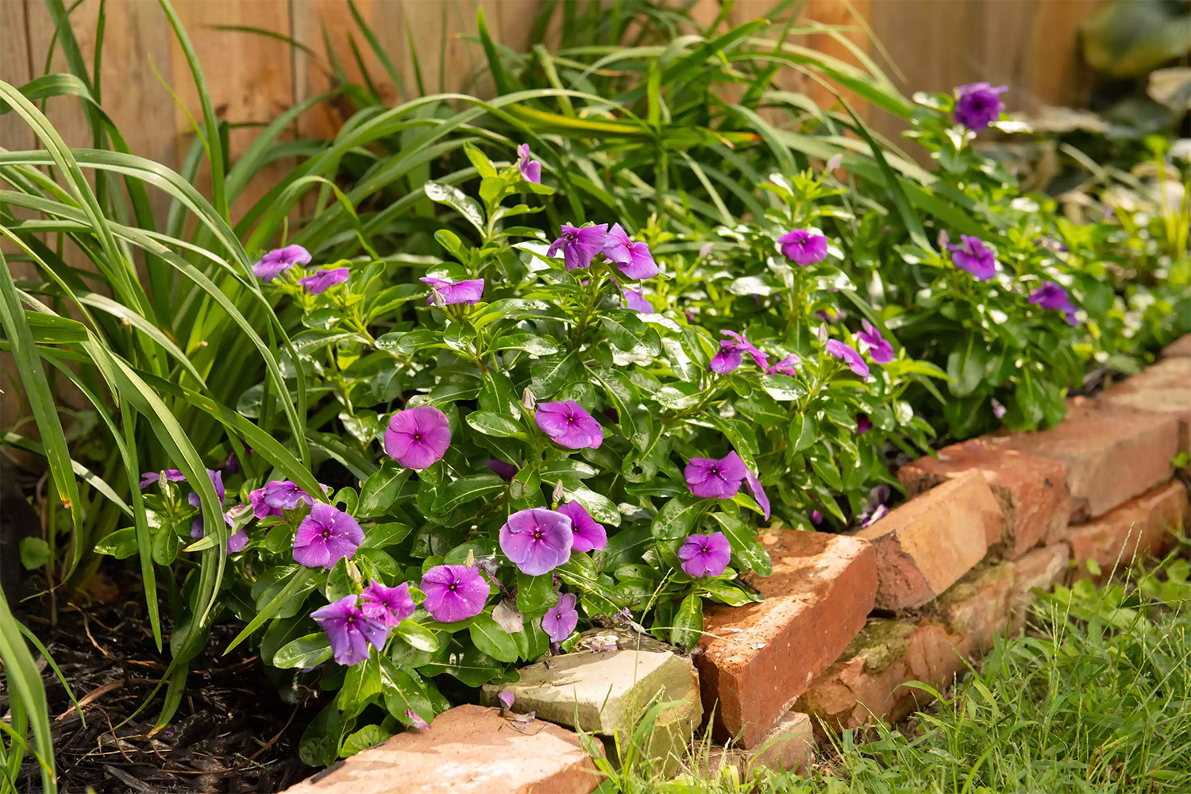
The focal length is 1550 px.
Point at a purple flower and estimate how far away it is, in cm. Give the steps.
Pixel: (537, 539)
Endpoints: (500, 541), (573, 537)
Apparent size = sqrt((573 - 500)^2 + (541 - 537)^2) = 73 px
Real size: about 3.8 cm
Distance = focal length * real size / apparent size = 1550 * 3.8 / 73 = 80.7 cm
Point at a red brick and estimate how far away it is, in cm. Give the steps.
Pixel: (784, 630)
Endpoints: (712, 732), (853, 539)
Apparent size = sqrt((853 - 712)^2 + (732 - 539)^2) = 239 px
Real size: about 14.0 cm
Distance = focal length * real size / apparent size = 1550 * 14.0 / 239 = 90.8 cm
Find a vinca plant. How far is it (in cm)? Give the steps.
Pixel: (530, 455)
Endpoints: (161, 562), (881, 336)
Apparent size = sqrt((881 - 161)^2 + (562 - 336)^2) = 755 px
Real size: about 42.9 cm
Distance = focal length * real size / apparent size = 1550 * 42.9 / 755 = 88.1 cm
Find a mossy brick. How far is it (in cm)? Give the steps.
Pixel: (611, 695)
Endpoints: (485, 686), (699, 703)
Apparent size = sqrt((699 - 485)^2 + (703 - 686)^2) = 215 px
Real size: about 11.5 cm
Distance = focal length * real size / apparent size = 1550 * 11.5 / 215 = 82.9 cm
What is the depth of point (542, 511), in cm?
80.9
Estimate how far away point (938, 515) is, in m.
1.061
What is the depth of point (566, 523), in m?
0.809
